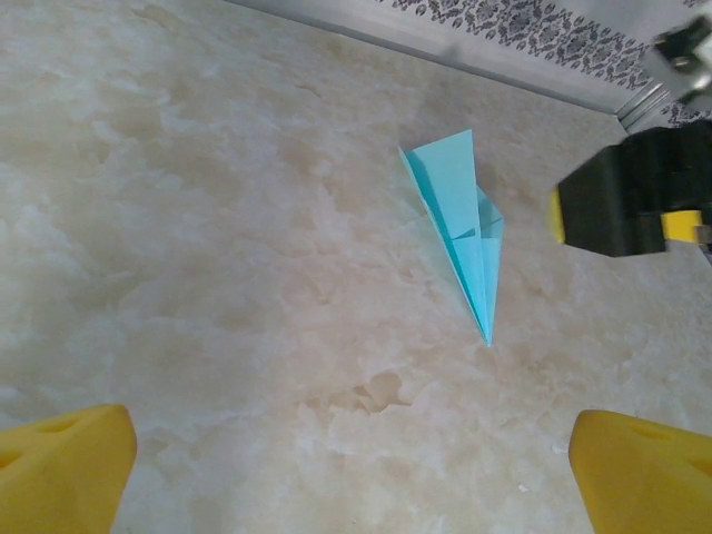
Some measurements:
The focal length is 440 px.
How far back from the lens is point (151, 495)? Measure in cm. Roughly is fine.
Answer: 23 cm
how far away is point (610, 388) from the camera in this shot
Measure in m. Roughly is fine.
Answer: 0.41 m
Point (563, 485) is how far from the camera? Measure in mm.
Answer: 336 mm
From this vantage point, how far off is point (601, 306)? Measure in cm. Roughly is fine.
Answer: 47 cm
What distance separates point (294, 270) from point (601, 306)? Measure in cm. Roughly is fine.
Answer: 35 cm
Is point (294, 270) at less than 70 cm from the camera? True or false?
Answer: True
